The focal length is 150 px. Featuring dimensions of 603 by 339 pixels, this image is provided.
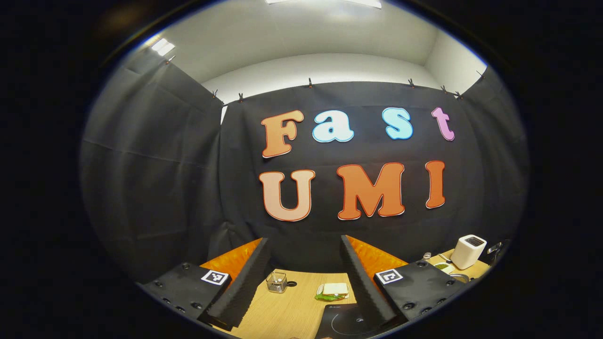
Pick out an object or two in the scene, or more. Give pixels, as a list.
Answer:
- cooktop [346,320]

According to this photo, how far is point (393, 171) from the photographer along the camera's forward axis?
2.022 feet

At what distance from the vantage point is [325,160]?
0.713 metres

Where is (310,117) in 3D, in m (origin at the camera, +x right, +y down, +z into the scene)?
(0.050, -0.326, 0.775)

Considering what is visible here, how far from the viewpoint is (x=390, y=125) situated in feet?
2.129

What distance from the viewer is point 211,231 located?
651 mm

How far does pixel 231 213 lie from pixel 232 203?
0.228ft

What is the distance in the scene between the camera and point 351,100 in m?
0.735

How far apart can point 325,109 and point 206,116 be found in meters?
0.747

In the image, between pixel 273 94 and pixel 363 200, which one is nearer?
pixel 363 200

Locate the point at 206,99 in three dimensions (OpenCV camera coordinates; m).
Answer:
(-0.644, -0.548, 0.764)

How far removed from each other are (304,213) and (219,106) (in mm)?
1036

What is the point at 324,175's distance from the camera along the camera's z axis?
2.319ft

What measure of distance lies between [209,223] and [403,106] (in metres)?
1.327

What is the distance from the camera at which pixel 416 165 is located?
0.589 metres

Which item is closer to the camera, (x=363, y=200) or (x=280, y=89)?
(x=363, y=200)

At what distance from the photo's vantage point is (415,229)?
558mm
